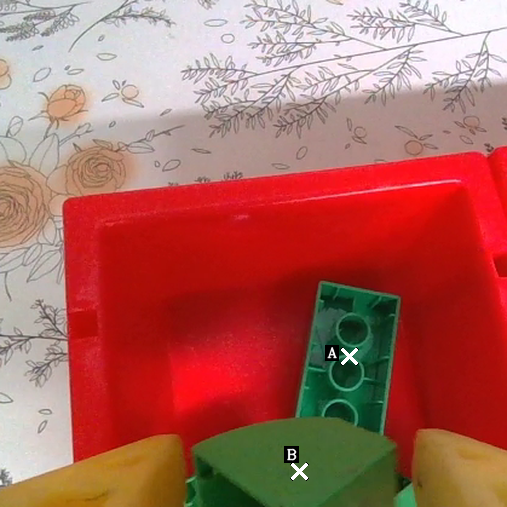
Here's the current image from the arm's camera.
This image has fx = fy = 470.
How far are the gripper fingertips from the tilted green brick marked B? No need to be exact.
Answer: about 4 millimetres
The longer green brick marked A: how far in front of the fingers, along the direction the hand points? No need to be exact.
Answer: about 73 millimetres
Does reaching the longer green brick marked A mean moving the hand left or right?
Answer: right
